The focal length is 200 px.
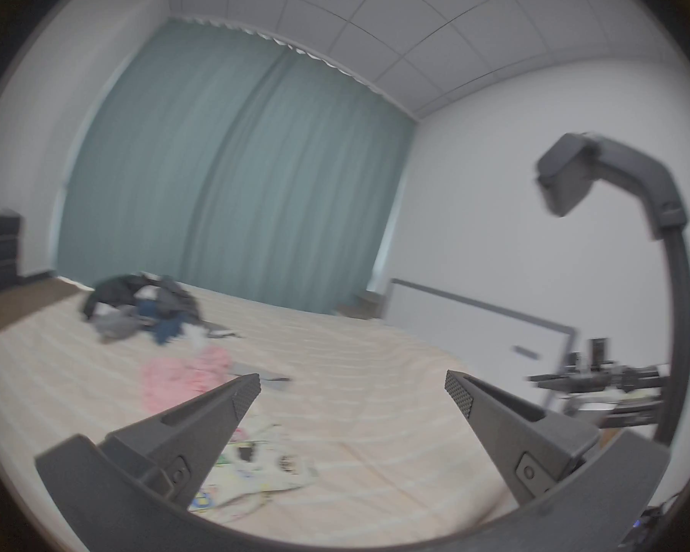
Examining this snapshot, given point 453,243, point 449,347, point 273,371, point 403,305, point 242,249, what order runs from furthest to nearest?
point 403,305 > point 242,249 > point 453,243 > point 449,347 > point 273,371

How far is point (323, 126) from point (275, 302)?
1714 mm

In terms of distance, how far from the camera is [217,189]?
4.425ft

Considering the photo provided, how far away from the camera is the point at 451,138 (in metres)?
1.531

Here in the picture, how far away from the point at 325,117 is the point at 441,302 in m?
1.952

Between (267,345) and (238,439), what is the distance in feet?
1.664

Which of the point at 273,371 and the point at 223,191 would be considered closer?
the point at 273,371

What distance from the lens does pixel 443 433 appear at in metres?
0.471

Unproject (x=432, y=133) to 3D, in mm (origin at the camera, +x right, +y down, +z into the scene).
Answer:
(957, -1596, 1799)

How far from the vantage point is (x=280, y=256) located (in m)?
1.661

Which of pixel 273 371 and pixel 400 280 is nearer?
pixel 273 371

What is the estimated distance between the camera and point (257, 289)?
161.7 cm

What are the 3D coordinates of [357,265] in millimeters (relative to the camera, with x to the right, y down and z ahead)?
(129, -110, 2036)

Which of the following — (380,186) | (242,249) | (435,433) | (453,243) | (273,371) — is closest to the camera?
(435,433)

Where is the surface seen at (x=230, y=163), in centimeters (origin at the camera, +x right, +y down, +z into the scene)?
(-93.6, -91.4, 134.4)

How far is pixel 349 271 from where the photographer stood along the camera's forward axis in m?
2.003

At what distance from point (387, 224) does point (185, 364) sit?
6.858 feet

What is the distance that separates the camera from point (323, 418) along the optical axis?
460 mm

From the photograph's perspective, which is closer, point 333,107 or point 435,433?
point 435,433

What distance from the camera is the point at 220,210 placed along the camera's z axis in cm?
139.1

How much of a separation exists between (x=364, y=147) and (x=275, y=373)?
6.889 feet

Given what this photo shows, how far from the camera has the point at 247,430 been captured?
0.340 meters

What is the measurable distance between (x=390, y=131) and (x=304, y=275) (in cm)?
187.8
